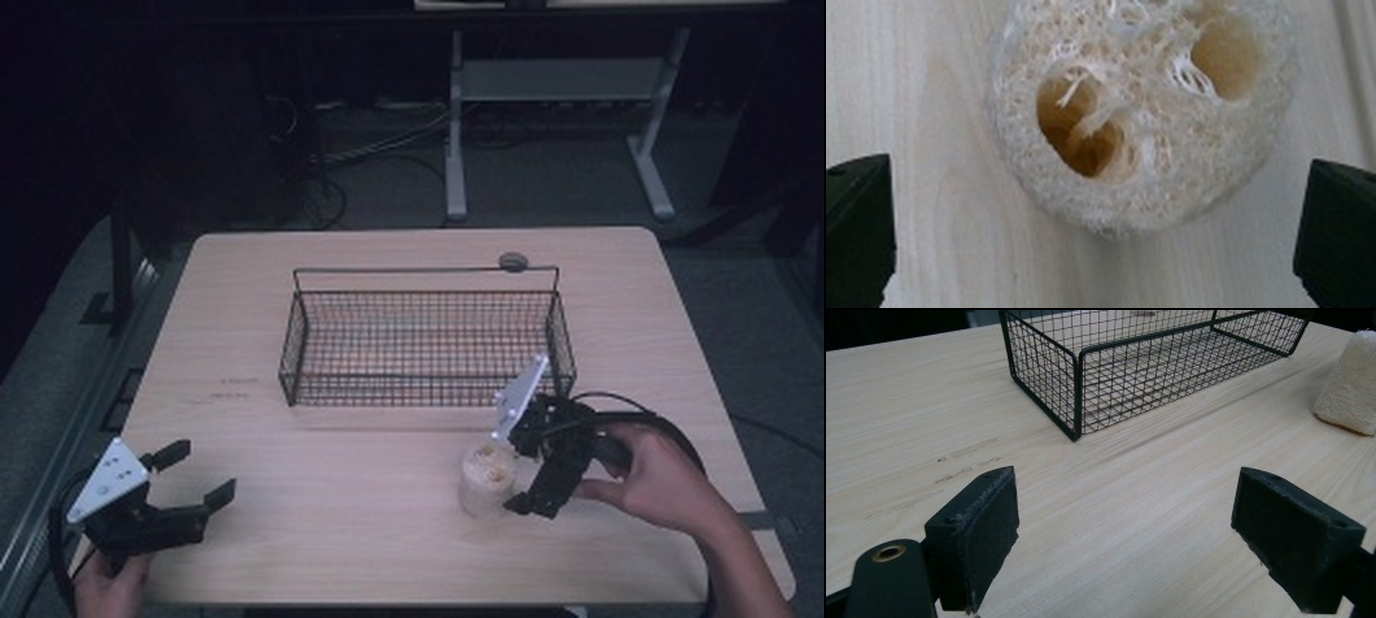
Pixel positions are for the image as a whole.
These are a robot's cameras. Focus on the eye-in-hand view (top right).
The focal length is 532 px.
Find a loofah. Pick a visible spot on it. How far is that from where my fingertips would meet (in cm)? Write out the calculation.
Where the fingertips would meet: at (1084, 184), depth ≈ 11.2 cm
Loofah: at (1145, 121), depth ≈ 10.2 cm
Ahead = object depth - fingertip depth = 10.2 - 11.2 = -1.0 cm
Right of the fingertips ≈ 1.1 cm
Down from the fingertips ≈ -1.3 cm
Distance = sqrt(ahead^2 + right^2 + down^2) = sqrt((-1.0)^2 + 1.1^2 + (-1.3)^2) = 2.0 cm
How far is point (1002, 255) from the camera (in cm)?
17.6
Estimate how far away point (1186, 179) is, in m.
0.102
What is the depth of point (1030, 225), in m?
0.177
